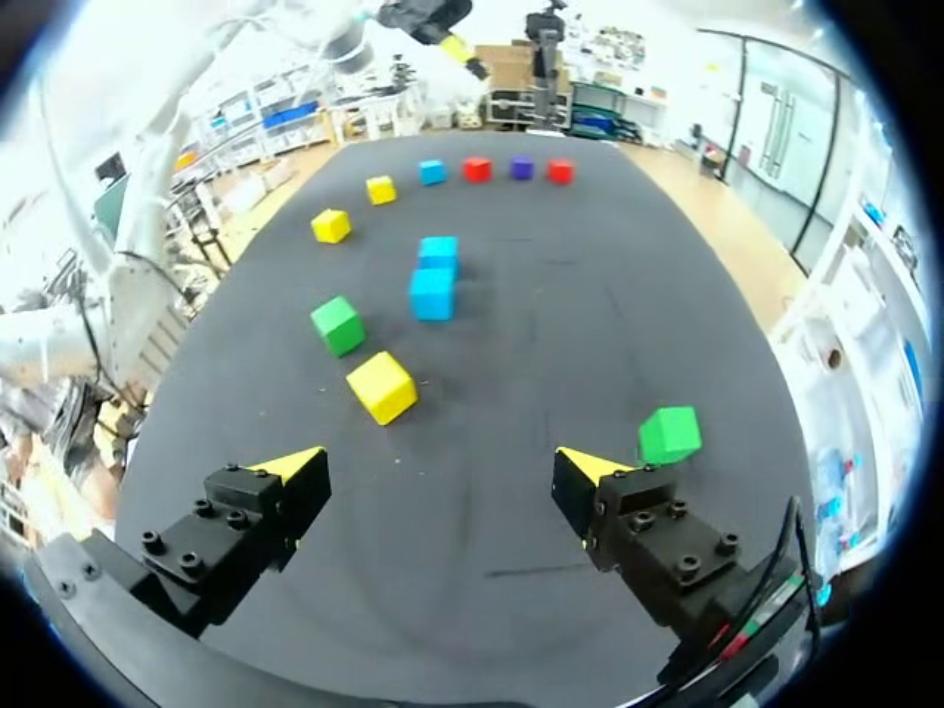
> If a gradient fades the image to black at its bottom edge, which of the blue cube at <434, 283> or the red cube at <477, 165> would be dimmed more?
the blue cube
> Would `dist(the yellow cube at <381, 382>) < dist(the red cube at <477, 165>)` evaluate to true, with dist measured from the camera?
yes
